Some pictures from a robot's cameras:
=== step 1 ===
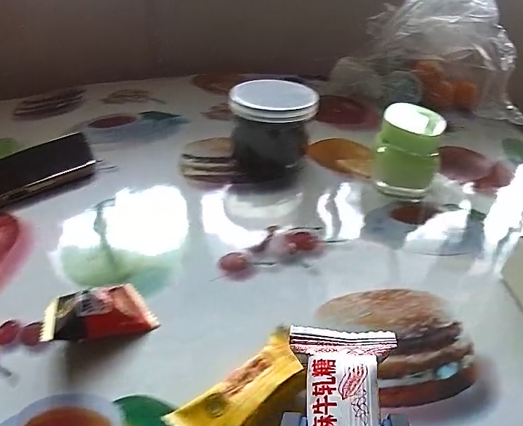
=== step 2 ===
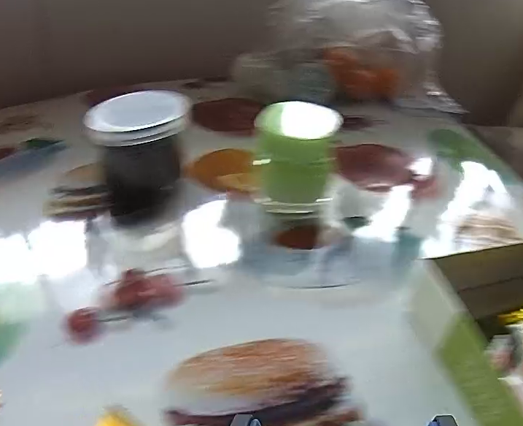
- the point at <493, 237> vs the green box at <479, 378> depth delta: 13 centimetres
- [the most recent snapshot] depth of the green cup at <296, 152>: 28 centimetres
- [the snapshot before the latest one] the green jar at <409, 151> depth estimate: 33 centimetres
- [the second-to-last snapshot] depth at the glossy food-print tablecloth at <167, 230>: 31 centimetres
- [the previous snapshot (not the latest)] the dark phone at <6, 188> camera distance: 34 centimetres
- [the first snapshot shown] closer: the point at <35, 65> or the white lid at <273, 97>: the white lid at <273, 97>
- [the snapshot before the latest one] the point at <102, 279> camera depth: 27 centimetres
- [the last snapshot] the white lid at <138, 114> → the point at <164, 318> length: 15 centimetres
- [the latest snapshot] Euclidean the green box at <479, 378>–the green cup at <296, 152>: 17 centimetres
